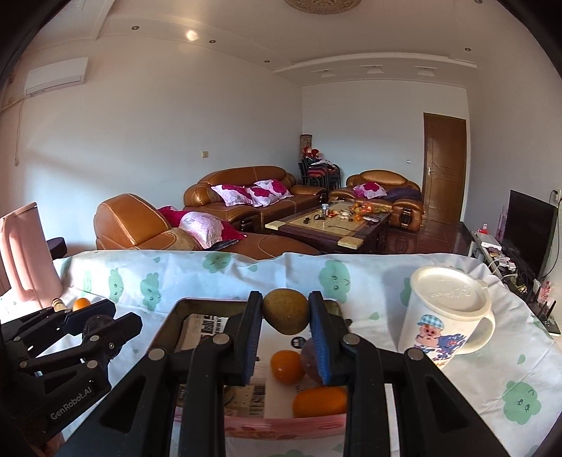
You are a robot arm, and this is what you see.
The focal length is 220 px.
> What is the direct line distance between the spot at column 352, row 236 and the spot at column 333, row 204?
Options: 1.36 m | 2.01 m | 0.92 m
0.92 m
> What is the direct line distance between the spot at column 154, row 217 and the spot at column 392, row 71?
Options: 2.41 m | 1.38 m | 4.21 m
4.21 m
> What is the direct line distance between the spot at column 434, row 250 and the spot at column 232, row 87?
Options: 3.74 m | 1.60 m | 2.44 m
3.74 m
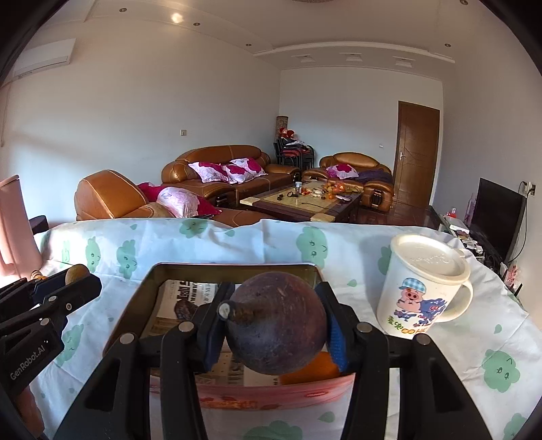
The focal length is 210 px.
> What is the direct line distance between the spot at column 206, row 256 and the spot at column 432, row 117?
Options: 18.68 m | 4.57 m | 9.24 m | 2.26 m
4.57 m
> What is the direct line distance between the spot at column 286, row 165 and the spot at column 142, row 332?
Options: 4.01 m | 8.43 m | 5.81 m | 12.23 m
4.01 m
> What is the direct line distance between the spot at column 350, row 68 and the spot at column 283, row 152?
Options: 5.02 m | 2.41 m
2.41 m
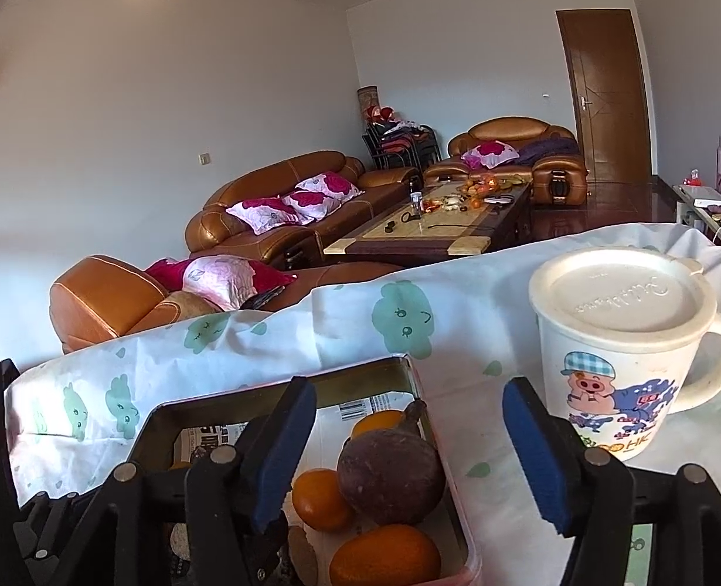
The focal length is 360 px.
> What is the direct line distance between the spot at column 550, row 26 and the spot at column 155, row 155?
Options: 4.04 m | 2.12 m | 7.71 m
4.04 m
> What is the direct line distance between the spot at column 524, row 35 and the spot at column 177, row 325?
Options: 2.42 m | 4.33 m | 1.35 m
4.33 m
> What is the direct line distance between the spot at column 690, row 321 and the spot at column 422, row 109?
Options: 4.45 m | 13.39 m | 9.28 m | 6.43 m
4.45 m
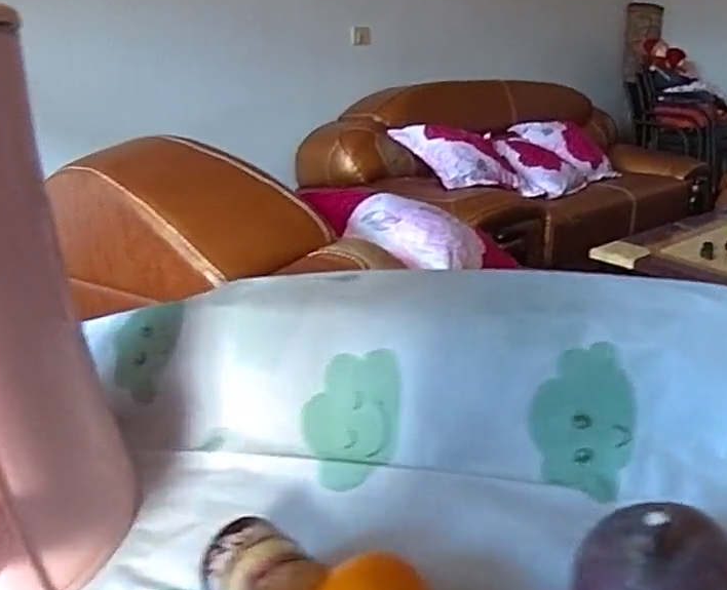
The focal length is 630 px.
> What is the direct line distance between the spot at column 427, row 488 and the spot at column 67, row 312?
Options: 0.16 m | 0.57 m | 0.30 m
0.16 m
> What is the direct line distance between the spot at column 665, row 181 and the spot at column 403, row 360?
Options: 4.86 m | 3.16 m
3.16 m
> What is the direct line distance between the spot at column 641, row 56 and the spot at column 509, row 200?
Options: 0.67 m | 1.28 m | 0.35 m | 2.45 m
2.45 m
